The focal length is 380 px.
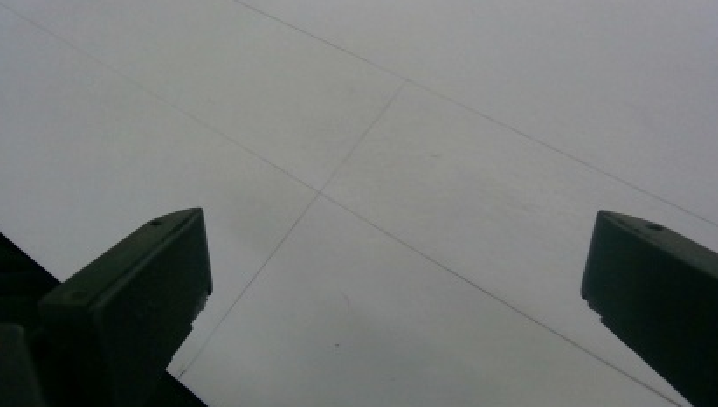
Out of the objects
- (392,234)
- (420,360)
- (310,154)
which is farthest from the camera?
(310,154)

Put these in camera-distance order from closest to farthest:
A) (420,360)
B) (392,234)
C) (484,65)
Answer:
(420,360) < (392,234) < (484,65)

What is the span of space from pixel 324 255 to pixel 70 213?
14.0 centimetres

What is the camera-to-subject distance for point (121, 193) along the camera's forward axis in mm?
207

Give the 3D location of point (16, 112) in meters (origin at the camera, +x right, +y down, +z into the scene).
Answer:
(-0.210, -0.056, 0.231)

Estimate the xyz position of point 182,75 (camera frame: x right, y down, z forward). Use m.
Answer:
(-0.112, -0.081, 0.241)

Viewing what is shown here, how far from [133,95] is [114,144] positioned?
0.118 feet

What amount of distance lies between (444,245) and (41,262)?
205 mm

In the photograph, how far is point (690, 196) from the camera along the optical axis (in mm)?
198

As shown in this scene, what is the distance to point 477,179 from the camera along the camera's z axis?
0.206 meters

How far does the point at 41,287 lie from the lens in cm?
18.7

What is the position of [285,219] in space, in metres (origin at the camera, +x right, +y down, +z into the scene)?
(-0.038, 0.008, 0.199)

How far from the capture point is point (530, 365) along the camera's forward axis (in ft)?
0.549

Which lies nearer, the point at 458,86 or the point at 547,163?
the point at 547,163

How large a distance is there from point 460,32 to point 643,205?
0.151 meters

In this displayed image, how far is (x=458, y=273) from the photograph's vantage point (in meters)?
0.185

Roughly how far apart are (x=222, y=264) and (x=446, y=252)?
112 millimetres

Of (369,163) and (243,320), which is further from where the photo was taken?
(369,163)

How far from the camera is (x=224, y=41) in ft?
0.828

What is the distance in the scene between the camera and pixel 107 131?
0.224m

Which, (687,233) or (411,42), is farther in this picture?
(411,42)

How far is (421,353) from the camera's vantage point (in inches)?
6.72

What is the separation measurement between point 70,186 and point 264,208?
4.39 inches
